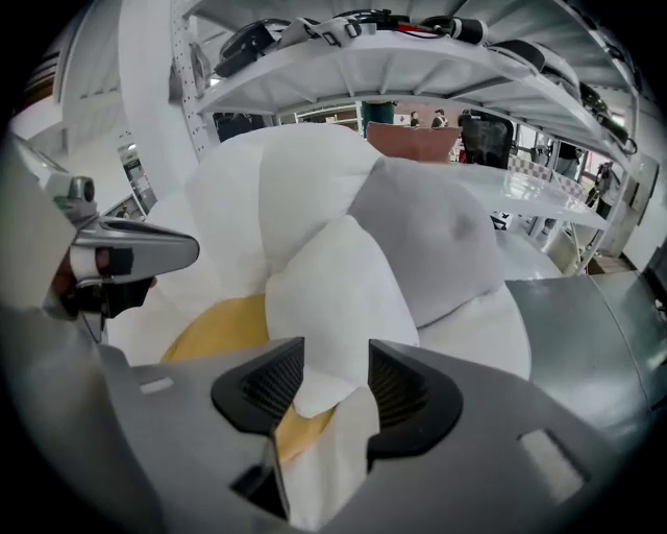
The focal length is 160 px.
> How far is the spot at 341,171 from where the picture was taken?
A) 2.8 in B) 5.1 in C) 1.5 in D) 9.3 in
D
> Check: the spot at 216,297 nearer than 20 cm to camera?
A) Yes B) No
B
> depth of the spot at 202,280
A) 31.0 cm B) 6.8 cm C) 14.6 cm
A
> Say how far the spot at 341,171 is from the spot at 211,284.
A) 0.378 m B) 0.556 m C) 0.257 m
A
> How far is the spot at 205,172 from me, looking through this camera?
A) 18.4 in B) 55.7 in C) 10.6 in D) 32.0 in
C
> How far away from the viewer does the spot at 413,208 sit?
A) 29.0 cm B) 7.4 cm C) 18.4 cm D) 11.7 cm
C
